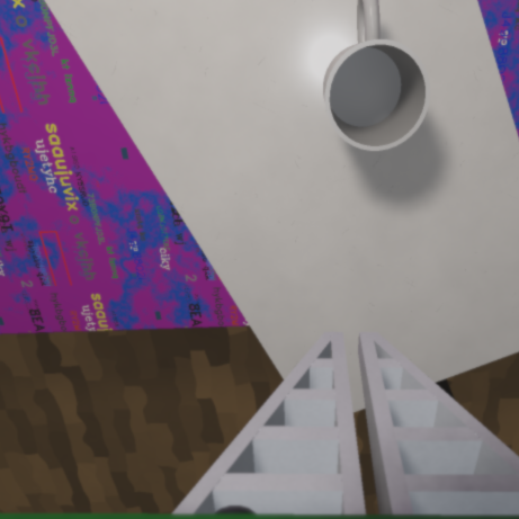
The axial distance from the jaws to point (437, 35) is 33.2 cm.
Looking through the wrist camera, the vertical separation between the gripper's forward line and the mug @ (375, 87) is 1.7 cm up.
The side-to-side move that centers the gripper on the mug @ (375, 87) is 4.6 cm to the right.
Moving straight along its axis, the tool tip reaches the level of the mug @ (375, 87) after 32.6 cm.
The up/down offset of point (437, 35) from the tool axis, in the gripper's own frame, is 5.6 cm up.
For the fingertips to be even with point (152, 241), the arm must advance 32.6 cm.
